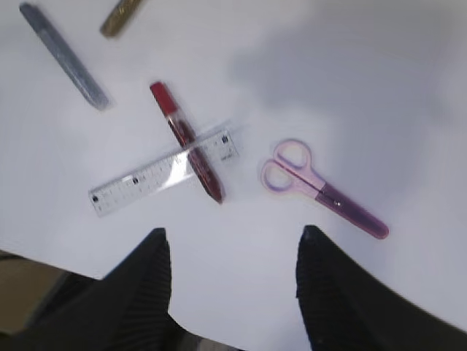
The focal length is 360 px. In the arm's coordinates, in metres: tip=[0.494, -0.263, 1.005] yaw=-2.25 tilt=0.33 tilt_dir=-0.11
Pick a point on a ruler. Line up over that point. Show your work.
Ruler: at (166, 172)
Spot straight below the gripper: (269, 155)
Offset right in the picture ≈ -0.098 m
Offset up in the picture ≈ -0.017 m
Picture right, in the arm's axes = (cos(yaw), sin(yaw)) = (cos(-2.25), sin(-2.25)) = (-0.628, -0.778)
Picture up, in the arm's axes = (-sin(yaw), cos(yaw)) = (0.778, -0.628)
Move = offset right × picture right + offset up × picture up = -0.098 × (-0.628, -0.778) + (-0.017) × (0.778, -0.628) = (0.048, 0.087) m
Target = tip + move = (0.494, -0.263) + (0.048, 0.087) = (0.542, -0.176) m
Length of the move = √(0.048² + 0.087²) = 0.099 m
Lined up to begin with (within 0.02 m)? 0.099 ≥ 0.02, so no
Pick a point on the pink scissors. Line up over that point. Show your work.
Pink scissors: at (303, 180)
Spot straight below the gripper: (269, 155)
Offset right in the picture ≈ 0.032 m
Offset up in the picture ≈ -0.022 m
Picture right, in the arm's axes = (cos(yaw), sin(yaw)) = (cos(-2.25), sin(-2.25)) = (-0.628, -0.778)
Picture up, in the arm's axes = (-sin(yaw), cos(yaw)) = (0.778, -0.628)
Move = offset right × picture right + offset up × picture up = 0.032 × (-0.628, -0.778) + (-0.022) × (0.778, -0.628) = (-0.037, -0.011) m
Target = tip + move = (0.494, -0.263) + (-0.037, -0.011) = (0.457, -0.274) m
Length of the move = √((-0.037)² + (-0.011)²) = 0.039 m
Lined up to begin with (within 0.02 m)? 0.039 ≥ 0.02, so no
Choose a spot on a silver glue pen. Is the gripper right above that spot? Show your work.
Silver glue pen: at (44, 29)
Spot straight below the gripper: (269, 155)
Offset right in the picture ≈ -0.219 m
Offset up in the picture ≈ 0.117 m
Picture right, in the arm's axes = (cos(yaw), sin(yaw)) = (cos(-2.25), sin(-2.25)) = (-0.628, -0.778)
Picture up, in the arm's axes = (-sin(yaw), cos(yaw)) = (0.778, -0.628)
Move = offset right × picture right + offset up × picture up = -0.219 × (-0.628, -0.778) + 0.117 × (0.778, -0.628) = (0.229, 0.097) m
Target = tip + move = (0.494, -0.263) + (0.229, 0.097) = (0.723, -0.166) m
Length of the move = √(0.229² + 0.097²) = 0.249 m
Lined up (within 0.02 m)? 0.249 ≥ 0.02, so no
